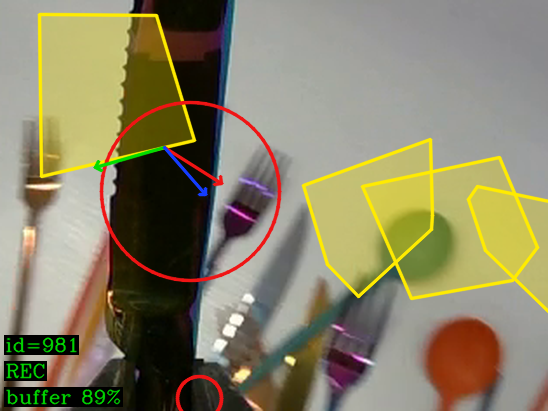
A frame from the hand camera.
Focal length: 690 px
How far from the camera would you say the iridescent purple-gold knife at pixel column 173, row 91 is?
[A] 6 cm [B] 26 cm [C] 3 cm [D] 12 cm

D

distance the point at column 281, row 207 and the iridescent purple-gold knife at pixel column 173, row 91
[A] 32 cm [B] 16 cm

A

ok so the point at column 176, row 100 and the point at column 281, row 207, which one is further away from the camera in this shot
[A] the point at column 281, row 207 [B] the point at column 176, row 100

A

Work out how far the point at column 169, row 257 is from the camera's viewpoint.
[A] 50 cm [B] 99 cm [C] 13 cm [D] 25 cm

C

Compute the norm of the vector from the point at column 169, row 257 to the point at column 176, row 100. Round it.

3 cm.

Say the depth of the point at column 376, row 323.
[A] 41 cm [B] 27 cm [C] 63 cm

A

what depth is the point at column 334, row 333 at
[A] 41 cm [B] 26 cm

A

